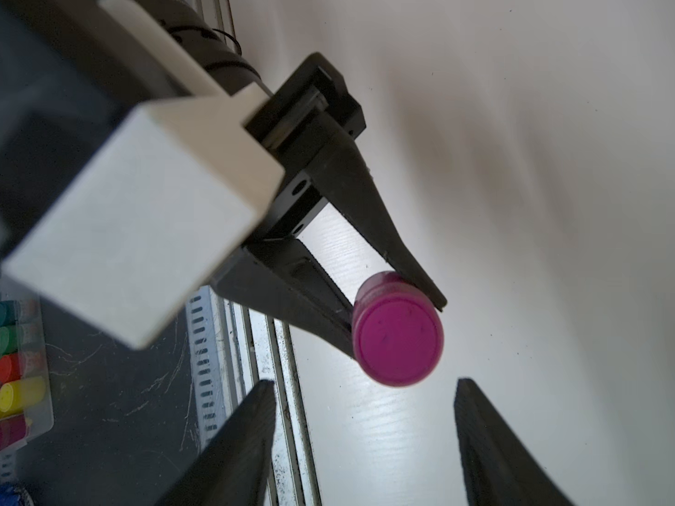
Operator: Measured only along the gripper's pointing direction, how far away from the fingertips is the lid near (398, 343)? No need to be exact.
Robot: 0.02 m
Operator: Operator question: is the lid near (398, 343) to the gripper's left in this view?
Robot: No
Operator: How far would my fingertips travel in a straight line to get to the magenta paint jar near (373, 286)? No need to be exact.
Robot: 0.04 m
